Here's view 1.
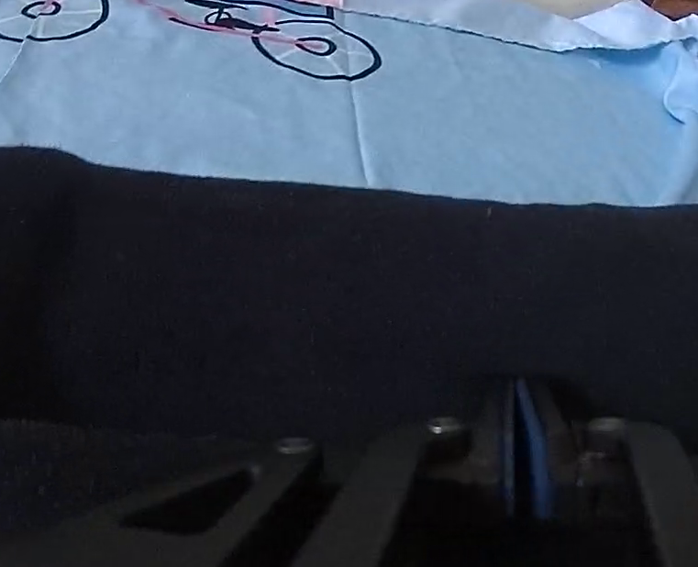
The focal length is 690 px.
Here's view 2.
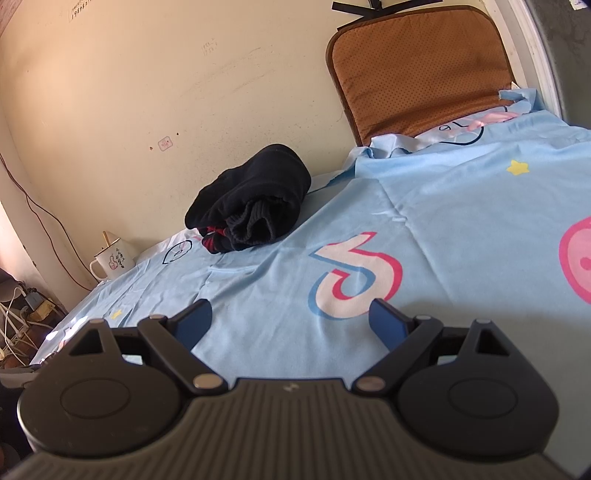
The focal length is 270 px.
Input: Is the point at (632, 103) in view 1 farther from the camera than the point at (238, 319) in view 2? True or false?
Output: true
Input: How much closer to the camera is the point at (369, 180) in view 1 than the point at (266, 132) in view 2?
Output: 0.206 m
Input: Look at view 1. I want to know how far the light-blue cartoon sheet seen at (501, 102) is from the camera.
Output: about 0.331 m
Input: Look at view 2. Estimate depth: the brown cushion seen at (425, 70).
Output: about 0.353 m
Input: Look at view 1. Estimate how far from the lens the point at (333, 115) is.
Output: about 0.289 m
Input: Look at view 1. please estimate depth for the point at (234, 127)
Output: about 0.268 m
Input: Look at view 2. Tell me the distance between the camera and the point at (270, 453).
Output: about 0.039 m
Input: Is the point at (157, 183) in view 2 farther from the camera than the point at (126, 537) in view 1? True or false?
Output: true
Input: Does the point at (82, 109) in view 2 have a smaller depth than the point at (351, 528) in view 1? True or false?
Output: false
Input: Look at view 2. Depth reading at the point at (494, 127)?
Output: about 0.276 m
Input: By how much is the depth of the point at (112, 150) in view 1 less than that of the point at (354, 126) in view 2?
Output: 0.181 m
